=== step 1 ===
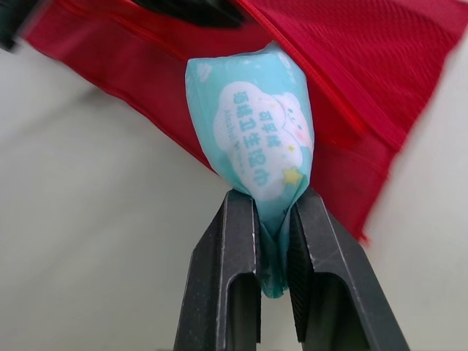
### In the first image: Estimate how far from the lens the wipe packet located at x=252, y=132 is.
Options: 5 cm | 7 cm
7 cm

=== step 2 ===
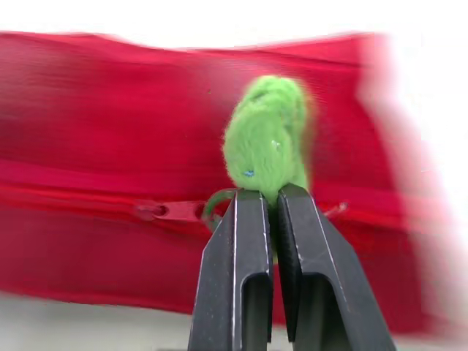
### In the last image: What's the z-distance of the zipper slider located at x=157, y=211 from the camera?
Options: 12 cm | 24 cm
12 cm

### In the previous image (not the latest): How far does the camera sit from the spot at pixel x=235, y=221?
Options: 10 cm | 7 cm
7 cm

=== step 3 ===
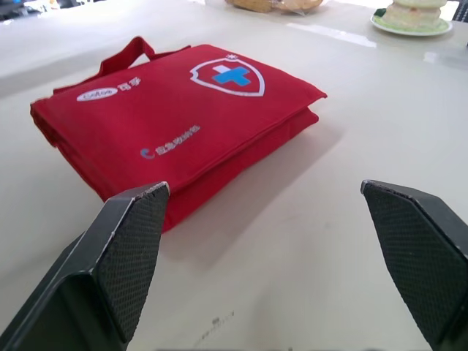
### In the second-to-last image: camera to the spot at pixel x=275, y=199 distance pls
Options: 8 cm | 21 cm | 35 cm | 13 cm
8 cm

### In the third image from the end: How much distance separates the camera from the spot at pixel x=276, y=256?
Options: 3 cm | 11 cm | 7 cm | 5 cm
7 cm

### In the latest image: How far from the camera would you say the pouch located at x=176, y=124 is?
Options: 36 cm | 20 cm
20 cm

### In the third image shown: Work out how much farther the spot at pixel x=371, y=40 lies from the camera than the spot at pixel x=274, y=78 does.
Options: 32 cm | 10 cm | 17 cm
17 cm

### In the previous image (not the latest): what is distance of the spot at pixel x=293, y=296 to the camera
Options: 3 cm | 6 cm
6 cm

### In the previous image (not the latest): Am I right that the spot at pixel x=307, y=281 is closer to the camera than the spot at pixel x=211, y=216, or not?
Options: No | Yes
Yes

